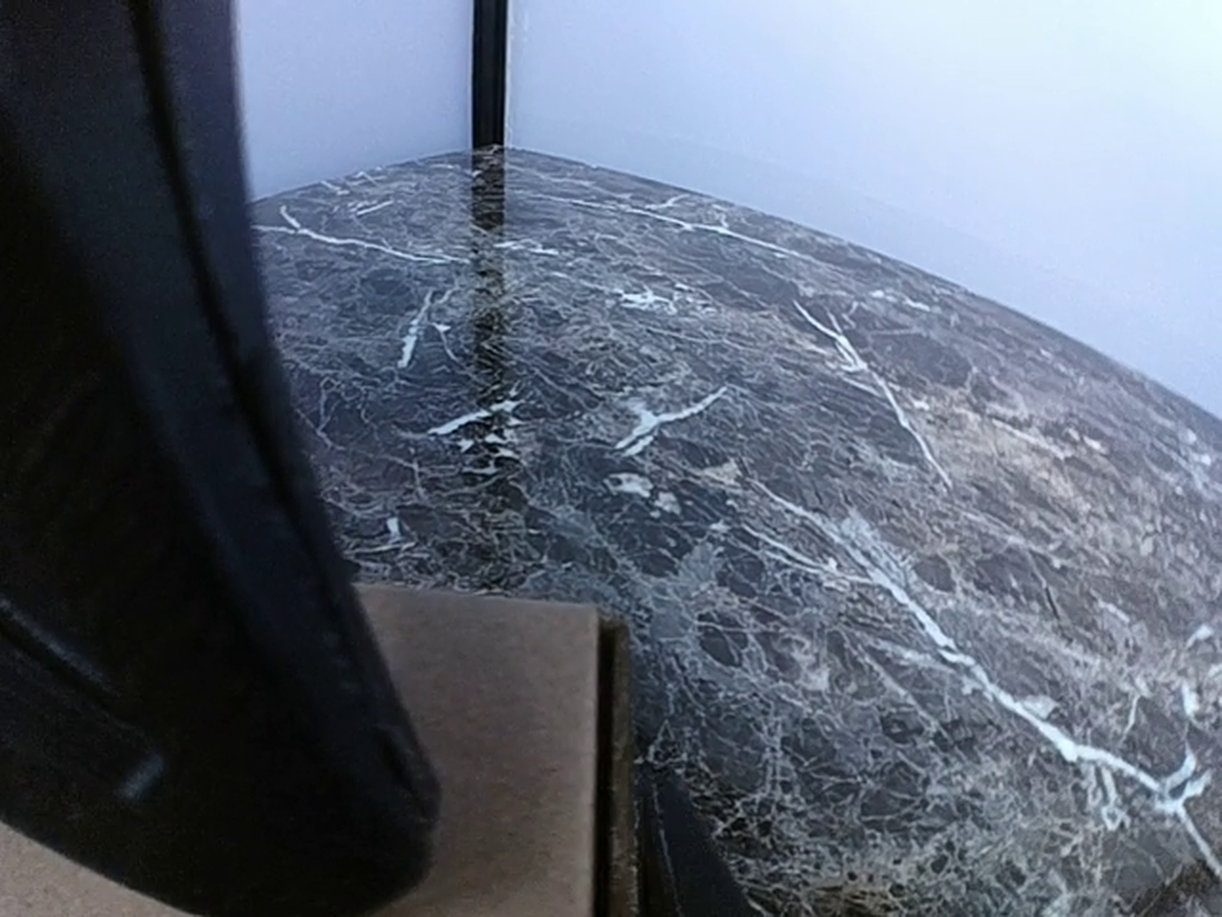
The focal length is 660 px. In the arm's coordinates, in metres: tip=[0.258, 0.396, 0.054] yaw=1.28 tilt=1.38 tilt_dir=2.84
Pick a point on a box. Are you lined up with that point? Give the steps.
Box: at (510, 686)
Spot straight below the gripper: (595, 793)
Gap right in the image ≈ -0.011 m
Gap up in the image ≈ -0.009 m, after correcting for the viewing angle (in raw pixels, the point is above the landing spot)
Image right, in the arm's axes = (cos(yaw), sin(yaw)) = (cos(1.28), sin(1.28)) = (0.287, 0.958)
Image up, in the arm's axes = (-sin(yaw), cos(yaw)) = (-0.958, 0.287)
Move = gap right * image right + gap up * image up = -0.011 * (0.287, 0.958) + (-0.009) * (-0.958, 0.287) = (0.005, -0.013) m
Goal = tip + move = (0.258, 0.396) + (0.005, -0.013) = (0.263, 0.383) m
Distance to move = sqrt(0.005^2 + (-0.013)^2) = 0.014 m
Lined up (within 0.02 m)? 0.014 < 0.02, so yes
